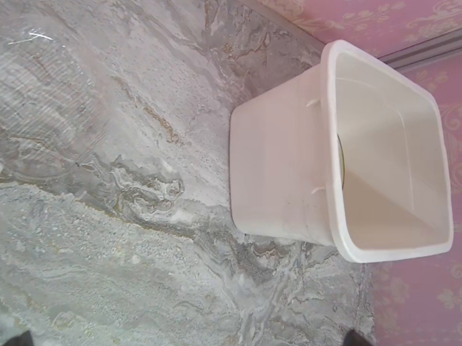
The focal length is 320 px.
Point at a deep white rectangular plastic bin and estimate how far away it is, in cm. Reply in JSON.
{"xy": [277, 168], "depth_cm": 40.4}
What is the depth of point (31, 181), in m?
0.33
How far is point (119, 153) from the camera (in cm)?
38.5
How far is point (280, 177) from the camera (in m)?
0.40
